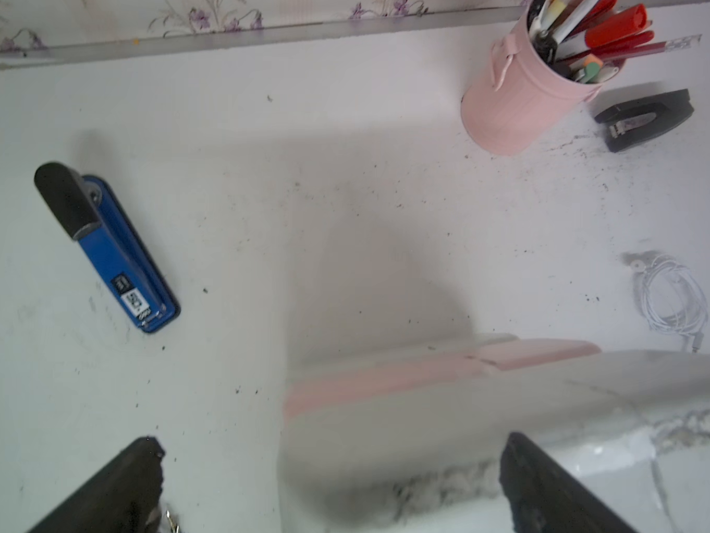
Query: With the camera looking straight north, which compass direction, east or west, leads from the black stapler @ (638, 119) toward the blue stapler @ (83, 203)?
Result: West
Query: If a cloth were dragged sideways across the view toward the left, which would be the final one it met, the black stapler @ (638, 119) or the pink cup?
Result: The pink cup
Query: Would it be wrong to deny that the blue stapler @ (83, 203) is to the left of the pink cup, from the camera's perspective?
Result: Yes
